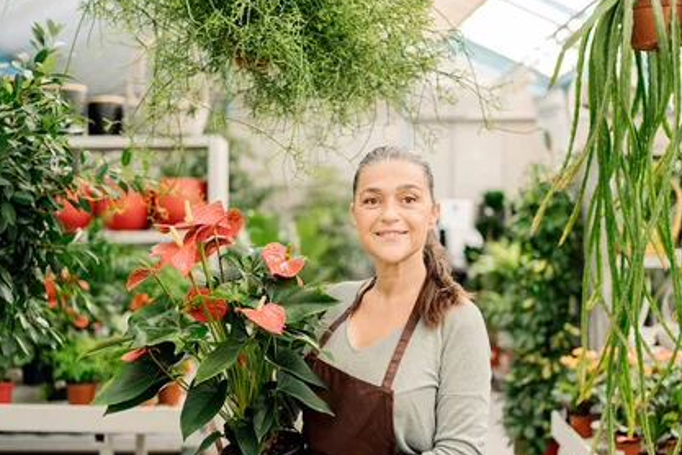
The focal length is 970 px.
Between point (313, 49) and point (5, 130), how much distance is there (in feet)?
2.87

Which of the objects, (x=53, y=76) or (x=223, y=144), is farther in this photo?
(x=223, y=144)

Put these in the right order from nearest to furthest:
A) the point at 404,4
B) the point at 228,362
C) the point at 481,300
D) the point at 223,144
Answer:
the point at 228,362, the point at 404,4, the point at 223,144, the point at 481,300

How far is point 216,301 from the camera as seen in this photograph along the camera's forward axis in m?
1.48

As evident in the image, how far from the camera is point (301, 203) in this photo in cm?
1059

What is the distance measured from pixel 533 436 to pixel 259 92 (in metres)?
3.36

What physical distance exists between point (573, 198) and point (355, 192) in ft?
11.1

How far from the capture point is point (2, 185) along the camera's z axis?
212 centimetres

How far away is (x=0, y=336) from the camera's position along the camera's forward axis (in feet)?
7.75

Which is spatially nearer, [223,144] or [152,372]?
[152,372]

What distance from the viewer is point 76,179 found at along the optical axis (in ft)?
8.19

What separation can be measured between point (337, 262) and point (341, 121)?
8.27 m

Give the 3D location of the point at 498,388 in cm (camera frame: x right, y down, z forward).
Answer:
(141, 145, 860)

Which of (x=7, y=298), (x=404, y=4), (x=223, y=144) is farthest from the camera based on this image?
(x=223, y=144)

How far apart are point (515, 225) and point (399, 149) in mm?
3475

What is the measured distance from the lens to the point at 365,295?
1715 mm

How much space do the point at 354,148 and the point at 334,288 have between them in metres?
7.43

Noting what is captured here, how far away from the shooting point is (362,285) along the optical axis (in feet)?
5.78

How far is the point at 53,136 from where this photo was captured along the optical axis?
2243mm

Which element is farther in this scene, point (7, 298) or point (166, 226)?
point (7, 298)

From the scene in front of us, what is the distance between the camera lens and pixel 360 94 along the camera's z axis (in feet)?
5.48

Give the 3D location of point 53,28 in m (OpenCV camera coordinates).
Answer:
(-0.68, -0.47, 2.34)

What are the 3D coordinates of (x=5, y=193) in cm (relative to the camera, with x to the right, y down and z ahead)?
(-72, -7, 211)
